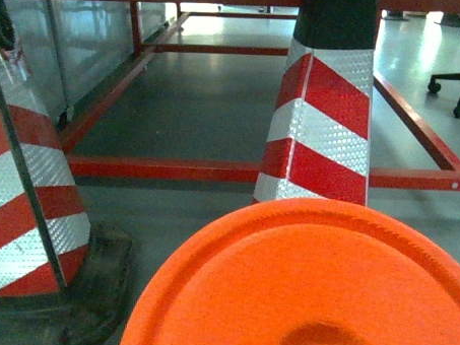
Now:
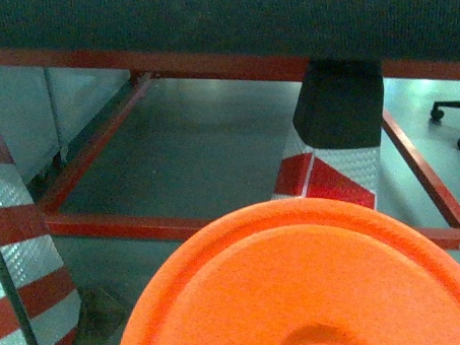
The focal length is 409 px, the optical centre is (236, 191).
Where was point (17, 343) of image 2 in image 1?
[34, 242]
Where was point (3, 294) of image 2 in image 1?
[22, 191]
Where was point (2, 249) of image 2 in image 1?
[22, 146]
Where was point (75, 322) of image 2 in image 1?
[86, 241]
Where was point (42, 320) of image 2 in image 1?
[57, 225]
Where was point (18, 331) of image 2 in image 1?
[35, 229]
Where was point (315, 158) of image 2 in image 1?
[314, 58]
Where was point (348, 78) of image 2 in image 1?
out of view
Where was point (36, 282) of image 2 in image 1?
[52, 187]
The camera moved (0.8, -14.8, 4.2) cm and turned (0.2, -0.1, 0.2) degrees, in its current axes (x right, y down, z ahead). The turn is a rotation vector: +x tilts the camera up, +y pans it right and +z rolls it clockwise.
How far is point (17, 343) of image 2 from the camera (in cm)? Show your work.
Match in image 1: (34, 242)
Lens distortion: small
Corrected for the turn = (34, 242) rotated by (-0.2, 0.1, -0.2) degrees = (35, 244)
Parallax in y = 244 - 343 = -99 px
Pixels from centre = 244 - 191 = 53 px
Depth = (focal length * move down - pixels from centre * move ahead) / parallax = (409 * (-14.8) - 53 * 4.2) / (-99) = (-6053.2 - 222.6) / (-99) = -6275.8 / (-99) = 63.4 cm
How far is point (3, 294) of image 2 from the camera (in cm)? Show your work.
Match in image 1: (22, 191)
Lens distortion: small
Corrected for the turn = (22, 191) rotated by (-0.2, 0.1, -0.2) degrees = (23, 193)
Parallax in y = 193 - 294 = -101 px
Pixels from centre = 193 - 191 = 2 px
Depth = (focal length * move down - pixels from centre * move ahead) / parallax = (409 * (-14.8) - 2 * 4.2) / (-101) = (-6053.2 - 8.4) / (-101) = -6061.6 / (-101) = 60.0 cm
